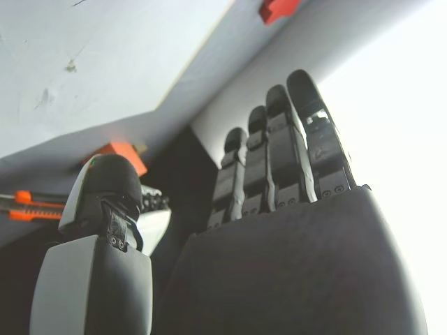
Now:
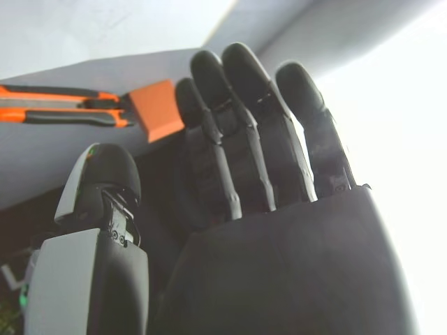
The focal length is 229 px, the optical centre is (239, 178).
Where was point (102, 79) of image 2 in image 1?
[69, 145]
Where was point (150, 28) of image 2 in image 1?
[107, 108]
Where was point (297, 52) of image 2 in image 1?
[240, 102]
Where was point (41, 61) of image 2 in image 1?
[17, 145]
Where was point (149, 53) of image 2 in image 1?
[110, 122]
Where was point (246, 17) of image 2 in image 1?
[191, 84]
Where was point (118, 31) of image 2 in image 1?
[80, 115]
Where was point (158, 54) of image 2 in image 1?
[117, 121]
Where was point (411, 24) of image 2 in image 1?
[321, 80]
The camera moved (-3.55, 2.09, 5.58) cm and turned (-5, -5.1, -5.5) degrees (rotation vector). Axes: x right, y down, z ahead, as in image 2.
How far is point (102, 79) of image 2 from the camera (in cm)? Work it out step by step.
Same point in image 1: (69, 145)
Lens distortion: small
Corrected for the turn = (69, 145) rotated by (5, 5.1, 5.5) degrees = (101, 112)
Shift in y = 112 - 79 = 33 px
Pixels from centre = 112 - 178 = -66 px
Depth = (focal length · move down - pixels from centre · move ahead) / shift = (229 · 2.09 - (-66) · 5.58) / 33 = (478.61 - (-368.28)) / 33 = 846.89 / 33 = 25.7 cm
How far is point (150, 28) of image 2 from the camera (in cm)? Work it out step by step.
Same point in image 1: (107, 108)
Lens distortion: small
Corrected for the turn = (107, 108) rotated by (5, 5.1, 5.5) degrees = (137, 78)
Shift in y = 78 - 28 = 50 px
Pixels from centre = 78 - 178 = -100 px
Depth = (focal length · move down - pixels from centre · move ahead) / shift = (229 · 2.09 - (-100) · 5.58) / 50 = (478.61 - (-558)) / 50 = 1036.61 / 50 = 20.7 cm
